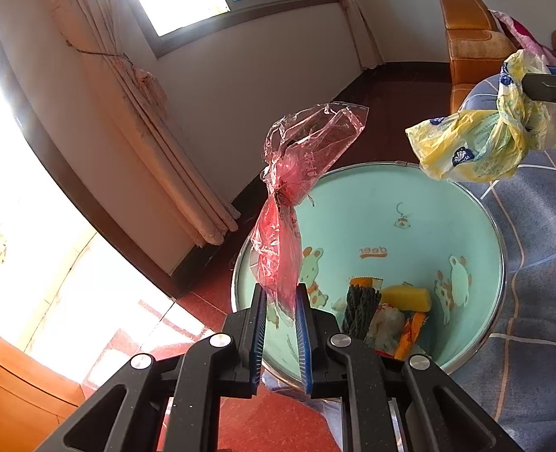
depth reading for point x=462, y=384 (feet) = 0.4
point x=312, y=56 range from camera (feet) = 4.8
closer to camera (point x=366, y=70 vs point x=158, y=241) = point x=158, y=241
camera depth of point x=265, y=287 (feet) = 0.4
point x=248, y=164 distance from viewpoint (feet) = 4.2
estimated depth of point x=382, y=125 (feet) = 4.9
